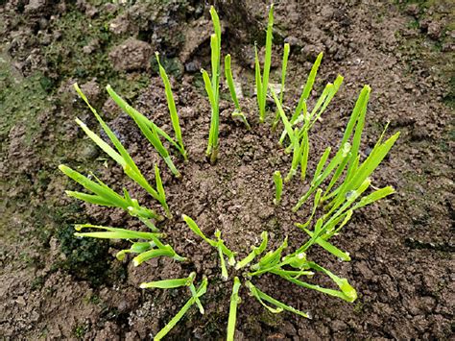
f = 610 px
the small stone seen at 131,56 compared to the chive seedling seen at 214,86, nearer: the chive seedling
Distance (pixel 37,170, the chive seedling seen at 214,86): 5.9 inches
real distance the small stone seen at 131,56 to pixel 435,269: 10.8 inches
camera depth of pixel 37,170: 17.6 inches
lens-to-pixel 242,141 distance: 17.9 inches
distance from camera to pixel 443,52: 18.1 inches
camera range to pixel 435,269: 16.1 inches
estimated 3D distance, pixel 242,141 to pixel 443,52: 6.5 inches
